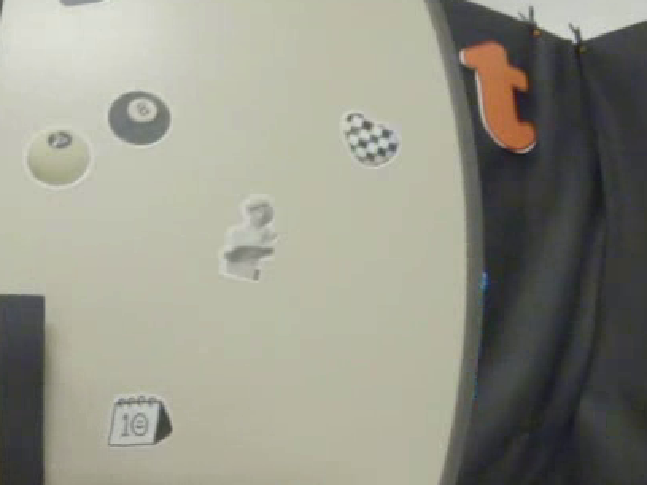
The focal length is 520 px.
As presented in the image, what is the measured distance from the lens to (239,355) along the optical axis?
327 mm

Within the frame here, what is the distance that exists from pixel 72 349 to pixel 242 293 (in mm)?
116

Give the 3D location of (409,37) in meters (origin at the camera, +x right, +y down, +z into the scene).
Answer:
(0.089, -0.201, 0.421)

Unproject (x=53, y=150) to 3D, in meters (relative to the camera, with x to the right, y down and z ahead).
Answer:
(-0.165, -0.073, 0.295)

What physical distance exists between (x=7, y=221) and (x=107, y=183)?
0.070 m

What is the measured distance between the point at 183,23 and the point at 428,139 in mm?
207

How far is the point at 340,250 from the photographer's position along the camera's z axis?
1.185ft

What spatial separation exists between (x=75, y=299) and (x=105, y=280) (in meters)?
0.023

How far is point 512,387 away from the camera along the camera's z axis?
1.021 metres

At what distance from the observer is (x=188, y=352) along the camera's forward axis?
31.4cm

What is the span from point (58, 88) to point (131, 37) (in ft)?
0.226

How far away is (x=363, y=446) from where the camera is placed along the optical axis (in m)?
0.360

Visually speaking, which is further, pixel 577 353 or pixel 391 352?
pixel 577 353

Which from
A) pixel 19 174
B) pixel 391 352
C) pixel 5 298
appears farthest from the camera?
pixel 391 352

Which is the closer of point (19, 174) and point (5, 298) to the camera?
point (5, 298)

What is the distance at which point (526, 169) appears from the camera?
106.6 centimetres

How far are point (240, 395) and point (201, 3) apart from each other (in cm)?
32.5

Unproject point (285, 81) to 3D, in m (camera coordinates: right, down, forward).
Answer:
(-0.020, -0.132, 0.363)

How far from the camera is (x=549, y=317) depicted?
1.056 metres

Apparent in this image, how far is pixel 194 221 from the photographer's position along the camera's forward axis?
0.323m

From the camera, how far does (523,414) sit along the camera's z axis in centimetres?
103.3

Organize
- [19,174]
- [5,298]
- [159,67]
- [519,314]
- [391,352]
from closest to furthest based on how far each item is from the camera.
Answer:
[5,298] → [19,174] → [159,67] → [391,352] → [519,314]

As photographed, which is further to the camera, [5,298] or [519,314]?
[519,314]
